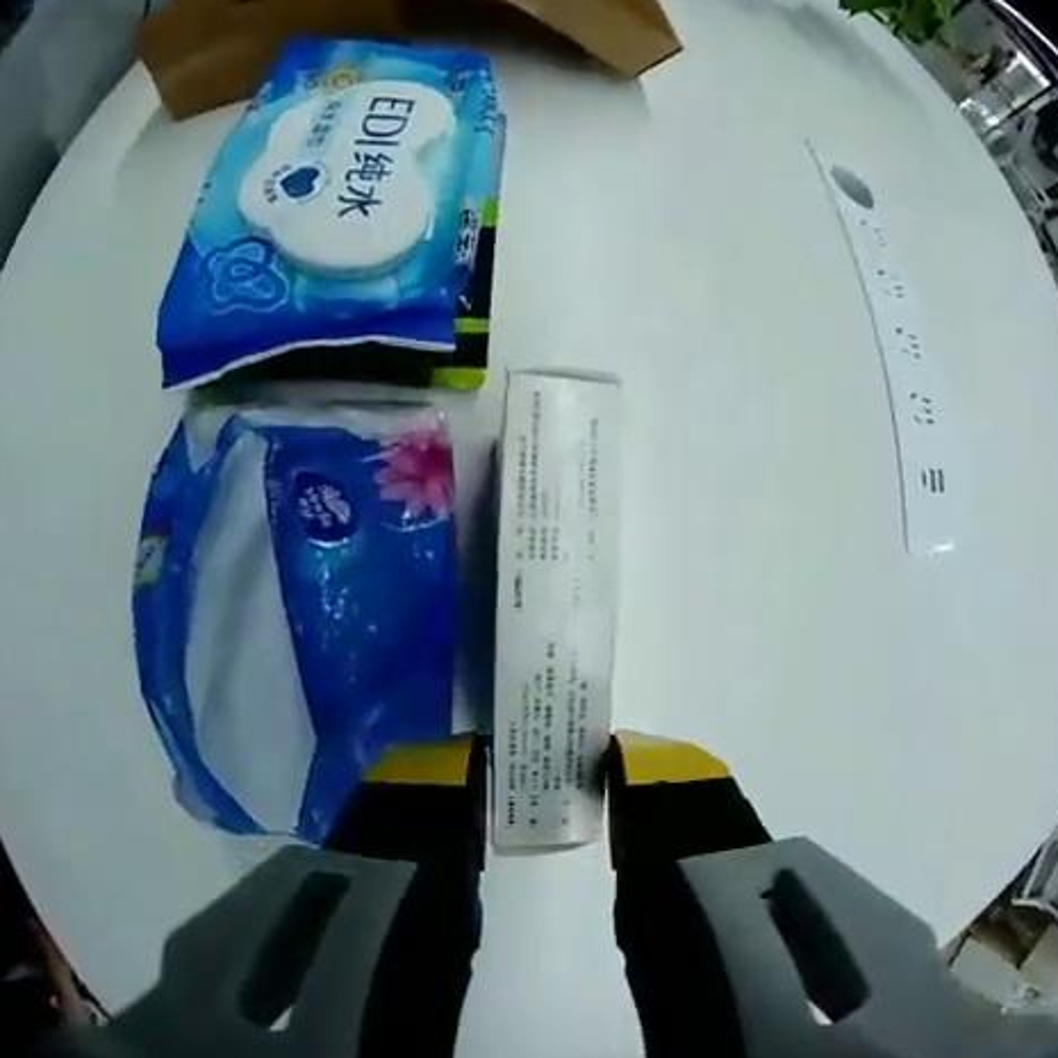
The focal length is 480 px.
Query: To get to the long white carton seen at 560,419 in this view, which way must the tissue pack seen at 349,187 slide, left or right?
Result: Right
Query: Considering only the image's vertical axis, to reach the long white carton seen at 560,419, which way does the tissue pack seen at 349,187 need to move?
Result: Down
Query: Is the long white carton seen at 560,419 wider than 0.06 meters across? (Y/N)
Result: N
